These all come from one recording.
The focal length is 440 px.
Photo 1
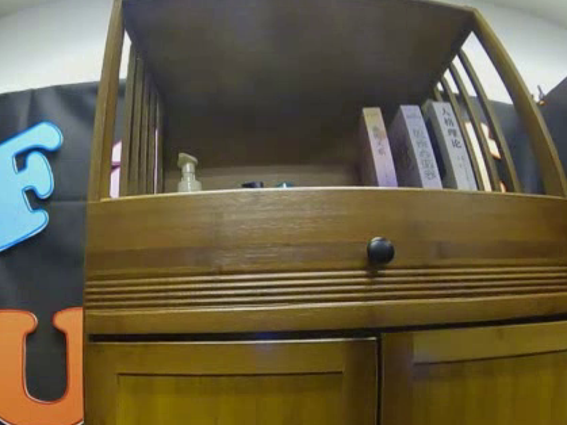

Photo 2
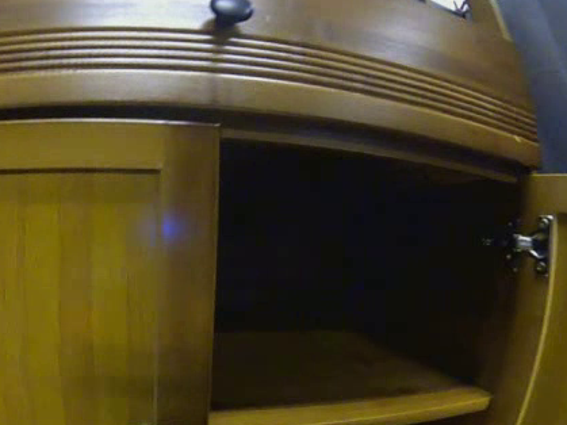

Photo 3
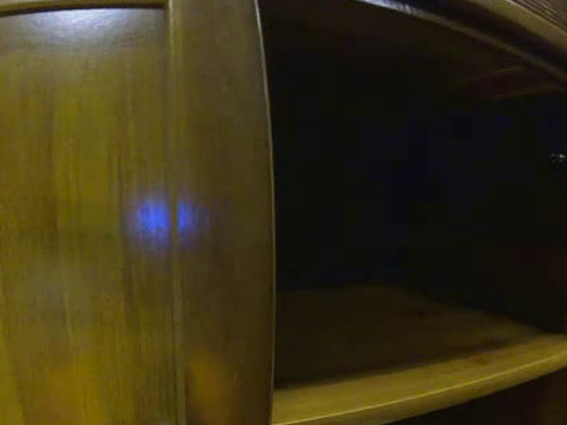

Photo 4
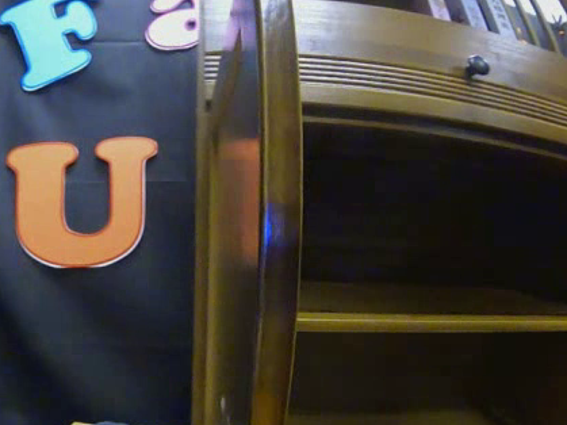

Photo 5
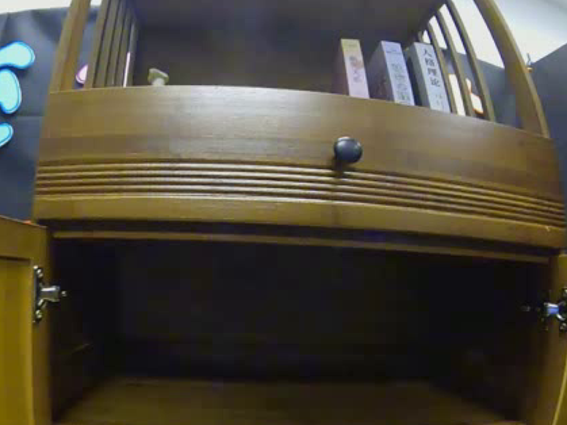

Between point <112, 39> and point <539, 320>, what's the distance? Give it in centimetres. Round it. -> 73
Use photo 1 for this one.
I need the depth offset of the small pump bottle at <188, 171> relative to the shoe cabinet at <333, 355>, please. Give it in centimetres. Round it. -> 45
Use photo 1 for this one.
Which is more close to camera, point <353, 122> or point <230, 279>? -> point <230, 279>
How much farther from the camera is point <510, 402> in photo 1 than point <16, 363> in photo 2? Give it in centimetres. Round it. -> 17
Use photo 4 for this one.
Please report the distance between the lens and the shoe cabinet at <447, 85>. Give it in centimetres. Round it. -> 42
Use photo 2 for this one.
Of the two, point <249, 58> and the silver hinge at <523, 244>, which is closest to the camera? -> point <249, 58>
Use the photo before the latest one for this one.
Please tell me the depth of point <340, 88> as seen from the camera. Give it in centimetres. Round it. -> 40
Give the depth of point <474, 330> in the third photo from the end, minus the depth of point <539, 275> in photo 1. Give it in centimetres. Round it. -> -14
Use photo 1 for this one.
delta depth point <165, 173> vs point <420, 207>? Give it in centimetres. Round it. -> 42
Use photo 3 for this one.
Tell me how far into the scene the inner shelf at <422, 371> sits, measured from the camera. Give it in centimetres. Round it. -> 21
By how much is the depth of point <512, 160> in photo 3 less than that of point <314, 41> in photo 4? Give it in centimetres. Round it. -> 7
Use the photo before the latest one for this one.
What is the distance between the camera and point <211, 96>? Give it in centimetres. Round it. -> 36
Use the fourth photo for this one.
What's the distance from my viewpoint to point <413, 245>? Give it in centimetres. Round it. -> 73
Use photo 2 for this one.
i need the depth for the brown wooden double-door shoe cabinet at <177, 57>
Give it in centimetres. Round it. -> 24
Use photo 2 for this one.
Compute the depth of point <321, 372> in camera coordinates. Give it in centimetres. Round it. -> 37
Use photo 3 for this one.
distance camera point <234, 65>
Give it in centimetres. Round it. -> 14
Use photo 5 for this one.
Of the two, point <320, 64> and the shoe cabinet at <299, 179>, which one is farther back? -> point <320, 64>
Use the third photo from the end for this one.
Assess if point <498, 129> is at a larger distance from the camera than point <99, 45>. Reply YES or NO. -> YES
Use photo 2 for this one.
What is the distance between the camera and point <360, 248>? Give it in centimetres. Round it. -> 60
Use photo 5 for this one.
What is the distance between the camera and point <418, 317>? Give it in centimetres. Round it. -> 73
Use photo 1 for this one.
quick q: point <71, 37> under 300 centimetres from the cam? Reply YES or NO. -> YES
